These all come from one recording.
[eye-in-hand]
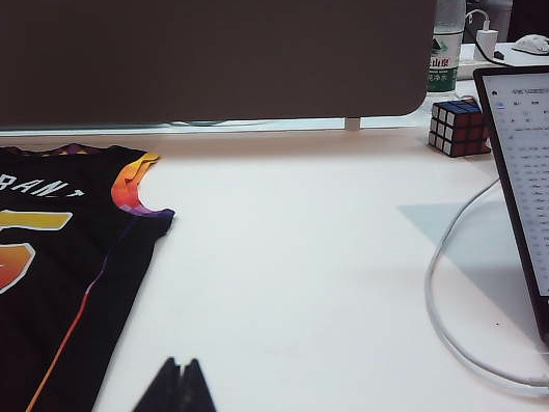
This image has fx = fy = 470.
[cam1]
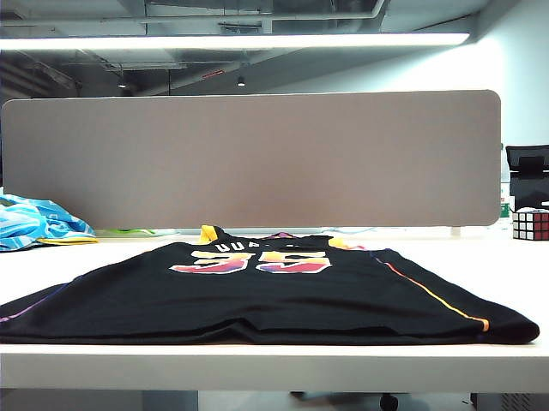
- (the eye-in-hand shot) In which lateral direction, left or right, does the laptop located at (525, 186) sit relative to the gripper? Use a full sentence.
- The laptop located at (525, 186) lies to the gripper's right.
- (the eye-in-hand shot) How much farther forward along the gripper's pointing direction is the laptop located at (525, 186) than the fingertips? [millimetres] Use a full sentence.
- Along the tool axis, the laptop located at (525, 186) sits beyond the tool tip by 234 mm.
